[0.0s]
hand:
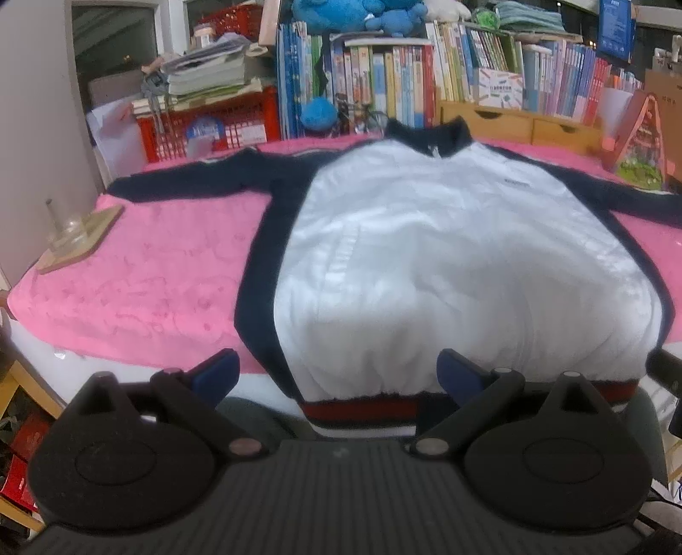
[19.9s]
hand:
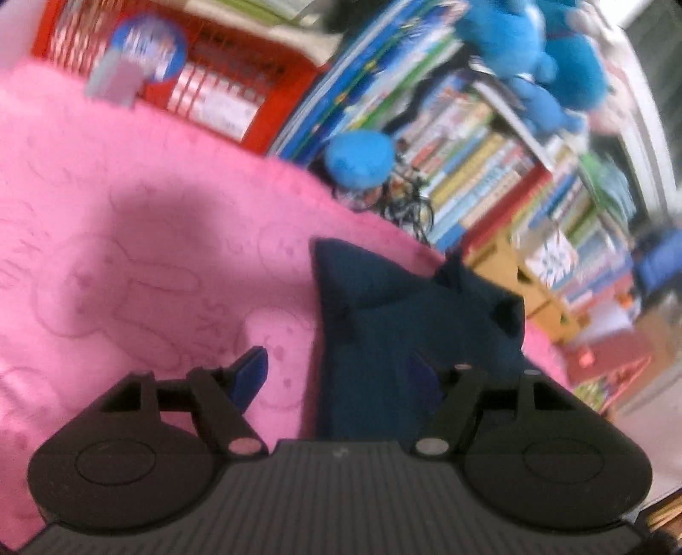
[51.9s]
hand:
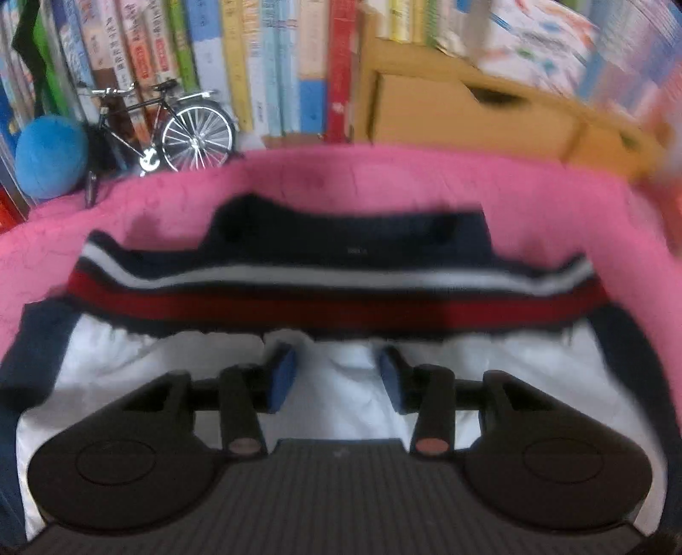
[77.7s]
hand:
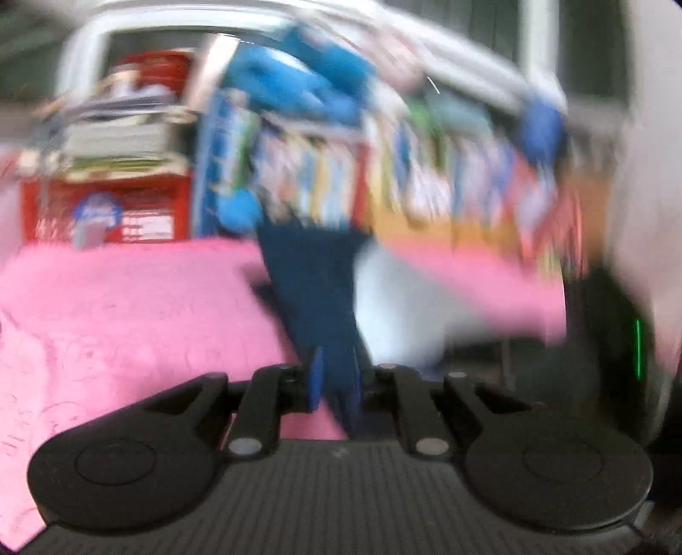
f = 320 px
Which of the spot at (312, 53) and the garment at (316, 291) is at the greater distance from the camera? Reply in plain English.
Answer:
The farther one is the spot at (312, 53).
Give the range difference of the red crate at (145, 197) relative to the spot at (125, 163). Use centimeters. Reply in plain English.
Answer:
Around 8.4cm deeper.
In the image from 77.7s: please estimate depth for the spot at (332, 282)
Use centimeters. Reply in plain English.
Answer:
Roughly 32.8cm.
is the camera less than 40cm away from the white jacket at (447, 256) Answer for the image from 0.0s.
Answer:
yep
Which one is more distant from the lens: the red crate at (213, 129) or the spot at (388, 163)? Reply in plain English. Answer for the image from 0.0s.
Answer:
The red crate at (213, 129), it's more distant.
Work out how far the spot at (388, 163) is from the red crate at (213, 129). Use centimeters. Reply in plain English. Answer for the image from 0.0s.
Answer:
About 44.5cm, straight-line.
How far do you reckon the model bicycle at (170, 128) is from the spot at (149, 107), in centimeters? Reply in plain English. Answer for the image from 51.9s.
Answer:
3.2cm
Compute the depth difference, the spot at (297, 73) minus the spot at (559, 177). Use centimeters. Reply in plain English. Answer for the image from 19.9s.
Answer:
Looks like -18.8cm.
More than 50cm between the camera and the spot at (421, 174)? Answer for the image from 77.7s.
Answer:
yep
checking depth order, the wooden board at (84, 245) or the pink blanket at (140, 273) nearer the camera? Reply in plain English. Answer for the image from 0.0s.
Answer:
The pink blanket.
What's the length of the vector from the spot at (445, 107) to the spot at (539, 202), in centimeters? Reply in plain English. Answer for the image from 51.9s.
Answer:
Around 11.9cm.
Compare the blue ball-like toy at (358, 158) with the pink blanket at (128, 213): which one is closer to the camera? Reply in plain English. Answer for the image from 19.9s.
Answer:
The pink blanket is closer.
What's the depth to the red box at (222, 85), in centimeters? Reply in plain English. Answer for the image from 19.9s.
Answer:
Roughly 26.3cm from the viewpoint.
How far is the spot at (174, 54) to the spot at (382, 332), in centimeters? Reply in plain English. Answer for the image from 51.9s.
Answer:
About 26.2cm, straight-line.
